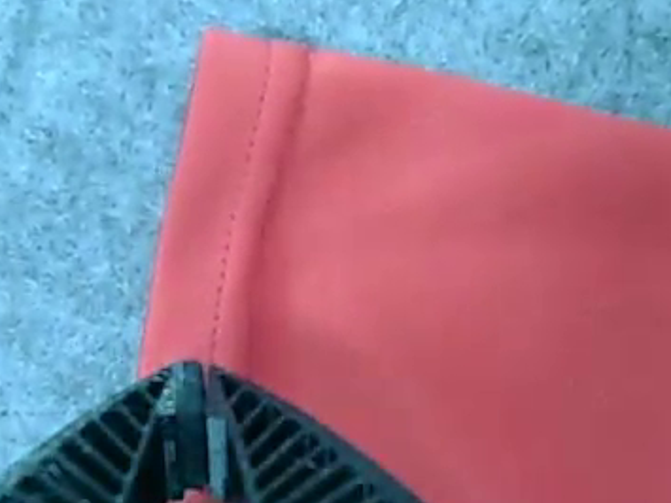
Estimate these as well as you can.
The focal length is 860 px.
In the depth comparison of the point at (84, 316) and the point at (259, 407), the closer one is the point at (259, 407).
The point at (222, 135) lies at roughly 0.14m from the camera.
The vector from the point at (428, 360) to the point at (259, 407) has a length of 0.04m.
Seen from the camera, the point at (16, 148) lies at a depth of 0.14m.
